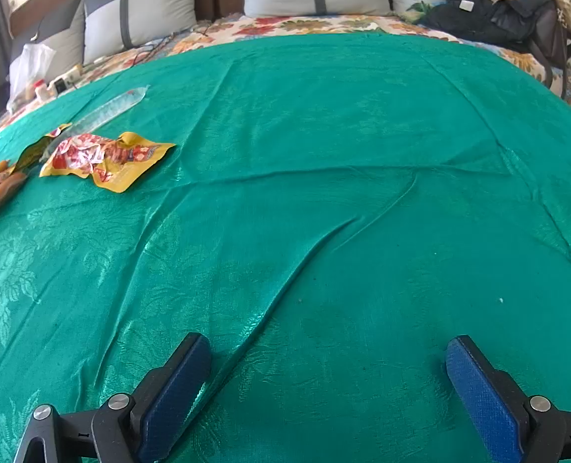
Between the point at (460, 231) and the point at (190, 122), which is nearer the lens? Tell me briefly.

The point at (460, 231), by the look of it.

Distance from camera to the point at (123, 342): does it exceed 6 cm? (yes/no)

Yes

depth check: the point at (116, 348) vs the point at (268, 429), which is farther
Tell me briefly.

The point at (116, 348), by depth.

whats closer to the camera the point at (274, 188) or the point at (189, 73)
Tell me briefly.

Going with the point at (274, 188).

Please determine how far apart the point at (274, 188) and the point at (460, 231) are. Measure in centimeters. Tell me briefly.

Straight line: 10.4 cm.

